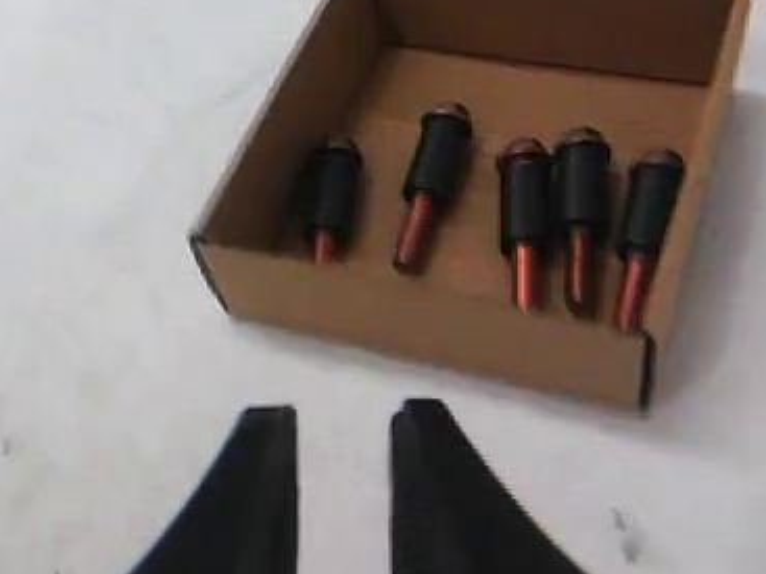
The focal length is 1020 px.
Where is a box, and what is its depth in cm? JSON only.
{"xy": [414, 314], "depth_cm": 32.0}
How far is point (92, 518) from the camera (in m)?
0.33
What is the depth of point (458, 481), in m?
0.10
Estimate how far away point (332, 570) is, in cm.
30.4
